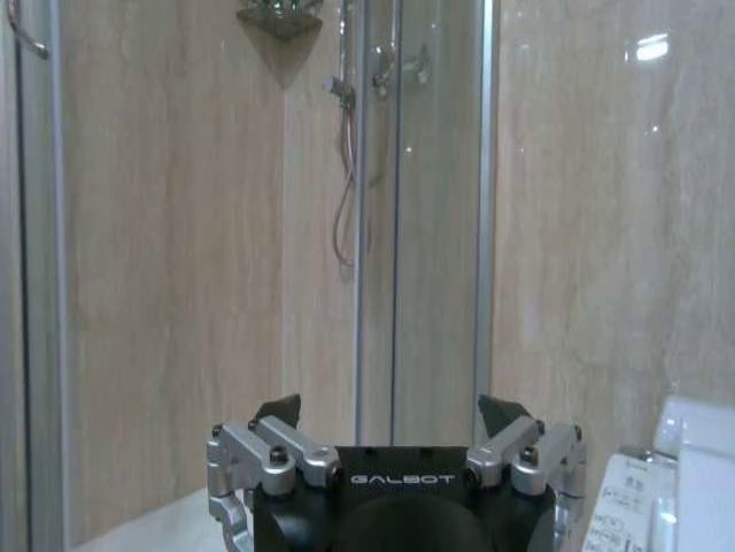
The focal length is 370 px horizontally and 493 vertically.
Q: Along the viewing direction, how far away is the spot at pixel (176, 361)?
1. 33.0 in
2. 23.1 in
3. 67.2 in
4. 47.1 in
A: 4
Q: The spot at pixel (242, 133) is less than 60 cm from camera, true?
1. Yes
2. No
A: 2
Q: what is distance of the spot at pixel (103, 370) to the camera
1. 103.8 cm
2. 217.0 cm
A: 1
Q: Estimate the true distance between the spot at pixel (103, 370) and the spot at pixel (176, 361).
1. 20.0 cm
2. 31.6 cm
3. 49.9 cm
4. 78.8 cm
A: 1
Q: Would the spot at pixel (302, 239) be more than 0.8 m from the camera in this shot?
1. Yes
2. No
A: 1
